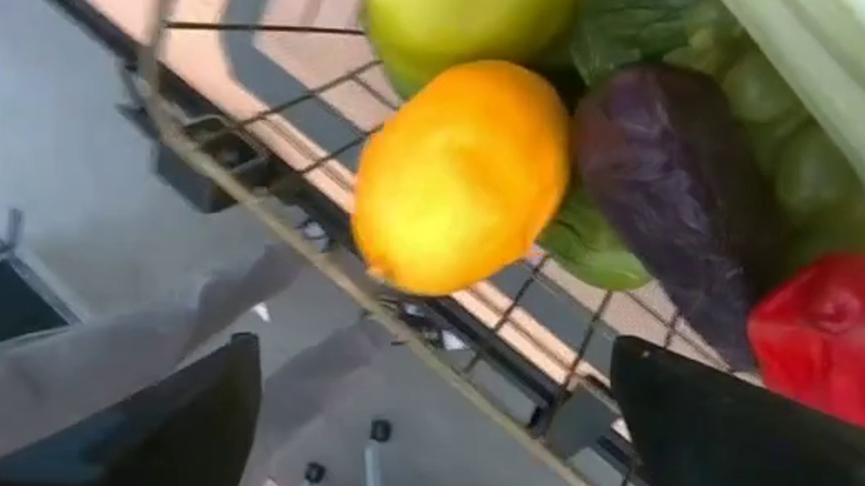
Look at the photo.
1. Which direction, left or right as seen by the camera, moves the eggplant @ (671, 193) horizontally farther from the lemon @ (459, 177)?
Right.
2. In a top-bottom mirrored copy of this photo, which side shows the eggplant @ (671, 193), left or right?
Right.
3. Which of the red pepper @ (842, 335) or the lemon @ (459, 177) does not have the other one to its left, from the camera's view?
The lemon.
